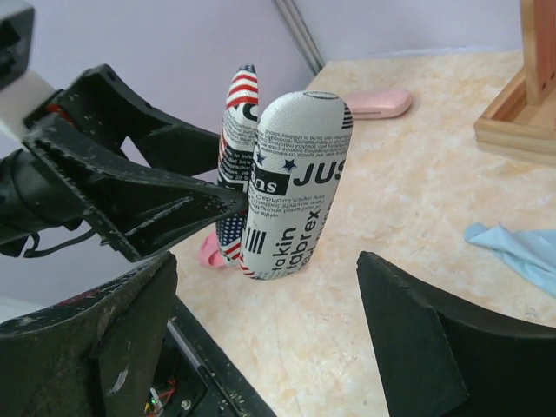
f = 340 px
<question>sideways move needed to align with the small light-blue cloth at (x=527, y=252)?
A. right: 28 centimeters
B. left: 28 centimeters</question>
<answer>A.</answer>
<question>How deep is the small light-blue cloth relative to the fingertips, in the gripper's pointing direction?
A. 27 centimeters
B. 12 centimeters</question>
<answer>B.</answer>
